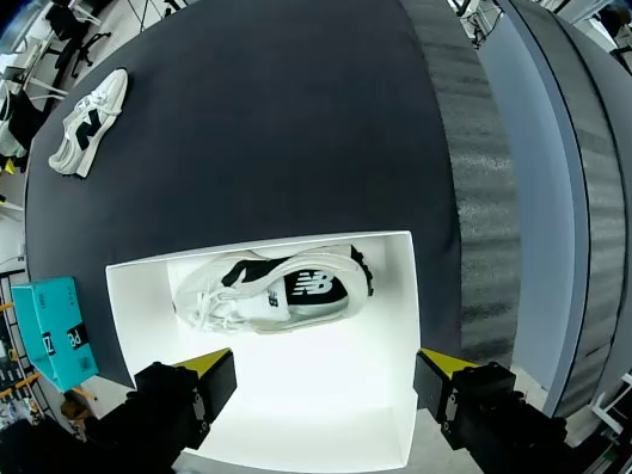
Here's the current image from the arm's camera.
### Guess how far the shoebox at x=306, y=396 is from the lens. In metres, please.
Roughly 0.361 metres.

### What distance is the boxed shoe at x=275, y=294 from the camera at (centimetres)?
I'd estimate 28.8 centimetres.

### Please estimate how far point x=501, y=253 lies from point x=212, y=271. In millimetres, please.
The distance is about 439 millimetres.

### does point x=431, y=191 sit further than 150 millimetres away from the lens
yes

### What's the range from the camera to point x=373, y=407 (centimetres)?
Somewhere near 34.6 centimetres.

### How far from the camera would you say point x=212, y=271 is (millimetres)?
Point x=212, y=271 sits about 326 millimetres away.

